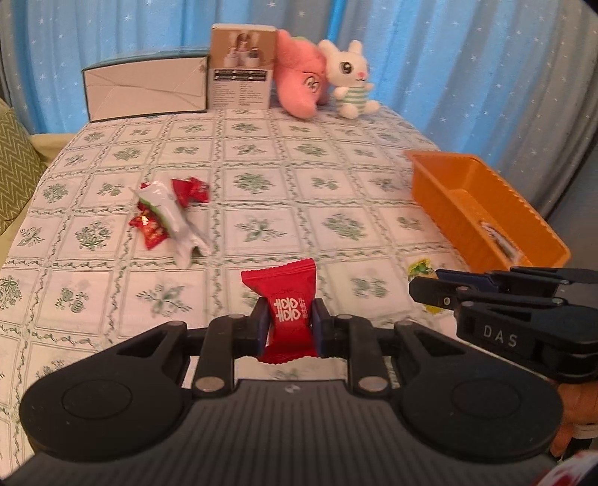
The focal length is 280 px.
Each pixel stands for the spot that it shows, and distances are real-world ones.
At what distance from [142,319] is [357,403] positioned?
222 millimetres

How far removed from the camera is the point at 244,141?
1.464 ft

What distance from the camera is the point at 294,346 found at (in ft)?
0.429

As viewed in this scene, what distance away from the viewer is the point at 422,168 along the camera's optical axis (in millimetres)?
349

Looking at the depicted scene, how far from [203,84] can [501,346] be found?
59.3 centimetres

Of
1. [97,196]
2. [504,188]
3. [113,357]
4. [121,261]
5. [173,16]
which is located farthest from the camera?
[173,16]

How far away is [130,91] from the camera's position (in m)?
0.445

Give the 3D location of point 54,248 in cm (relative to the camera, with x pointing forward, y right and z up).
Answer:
(24.1, -28.0, -1.4)

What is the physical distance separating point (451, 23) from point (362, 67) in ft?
1.543

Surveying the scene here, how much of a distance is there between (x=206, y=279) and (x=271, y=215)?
11.6cm

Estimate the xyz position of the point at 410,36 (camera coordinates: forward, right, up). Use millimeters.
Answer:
(653, 378, 634)

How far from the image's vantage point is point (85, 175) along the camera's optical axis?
33.5cm

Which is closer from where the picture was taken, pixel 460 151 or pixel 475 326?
pixel 475 326

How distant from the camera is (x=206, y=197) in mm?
335

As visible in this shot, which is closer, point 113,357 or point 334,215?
point 113,357

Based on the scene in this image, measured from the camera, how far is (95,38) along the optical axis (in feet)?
1.985

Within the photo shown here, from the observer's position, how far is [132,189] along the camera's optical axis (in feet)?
1.083

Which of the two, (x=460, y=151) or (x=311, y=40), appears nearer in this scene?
(x=311, y=40)

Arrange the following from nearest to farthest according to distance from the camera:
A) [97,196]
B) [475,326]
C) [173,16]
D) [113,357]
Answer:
[113,357], [475,326], [97,196], [173,16]

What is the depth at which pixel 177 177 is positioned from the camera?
0.360 meters

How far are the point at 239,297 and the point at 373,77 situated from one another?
79.0 centimetres

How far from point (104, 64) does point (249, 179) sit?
42.4 centimetres

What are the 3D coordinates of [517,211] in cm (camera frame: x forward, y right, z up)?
(36.7, 39.3, 4.4)
